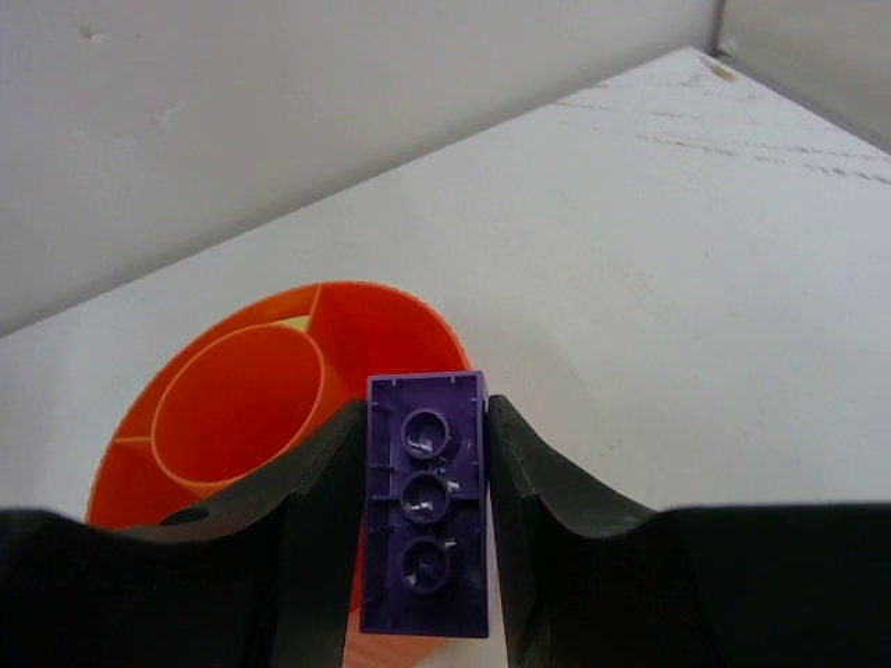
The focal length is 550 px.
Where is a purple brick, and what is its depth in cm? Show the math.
Position in the image: (425, 587)
Opposite edges: (424, 375), (424, 633)
Size in the image = 633 - 375 = 258 px
Real size ≈ 6.2 cm
Distance from the camera = focal length × real size / size in the image = 550 × 6.2 / 258 = 13.2 cm
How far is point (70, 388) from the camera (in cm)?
39.6
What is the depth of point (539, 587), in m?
0.063
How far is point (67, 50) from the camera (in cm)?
35.4
